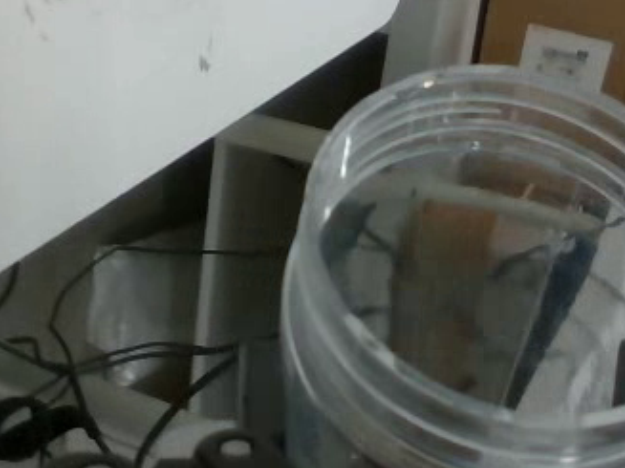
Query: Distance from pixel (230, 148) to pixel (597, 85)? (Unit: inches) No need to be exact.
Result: That's roughly 16 inches.
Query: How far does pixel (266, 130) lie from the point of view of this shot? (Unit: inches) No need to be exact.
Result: The depth is 48 inches.
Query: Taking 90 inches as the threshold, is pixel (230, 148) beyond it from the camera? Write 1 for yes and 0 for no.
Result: 0
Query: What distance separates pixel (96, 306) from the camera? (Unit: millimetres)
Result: Its depth is about 1509 millimetres.
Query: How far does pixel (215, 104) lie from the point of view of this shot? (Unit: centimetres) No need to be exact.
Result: About 59 centimetres.
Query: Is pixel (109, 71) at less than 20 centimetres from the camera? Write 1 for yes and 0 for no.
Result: 0
